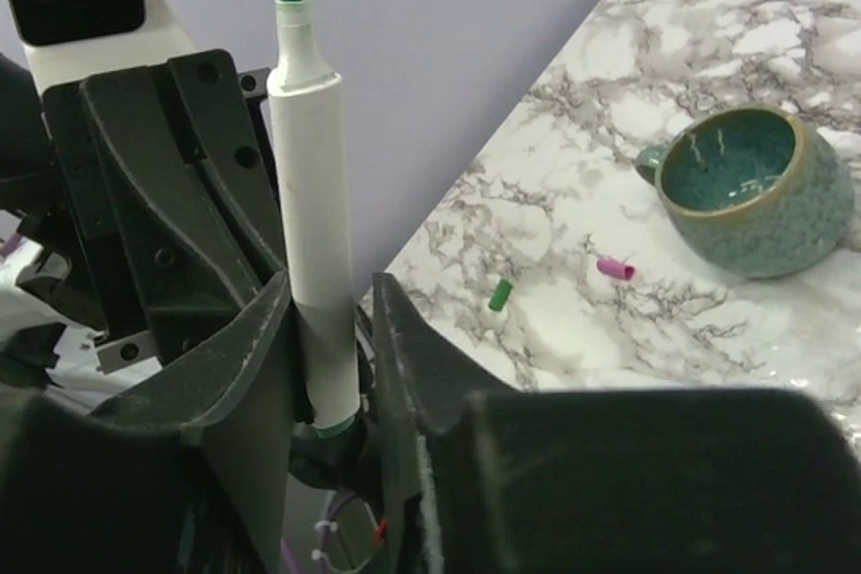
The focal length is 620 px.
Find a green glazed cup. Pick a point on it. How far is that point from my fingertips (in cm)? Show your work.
Where the fingertips would meet: pixel (335, 289), depth ≈ 14.9 cm
Green glazed cup: pixel (778, 202), depth ≈ 36.4 cm
Forward = object depth − fingertip depth = 36.4 − 14.9 = 21.5 cm
Right of the fingertips ≈ 25.4 cm
Down from the fingertips ≈ -2.2 cm
Straight-line distance = √(forward² + right² + down²) = √(21.5² + 25.4² + (-2.2)²) = 33.4 cm
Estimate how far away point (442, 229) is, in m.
0.75
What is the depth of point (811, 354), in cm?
37.6
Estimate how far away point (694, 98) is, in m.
0.57
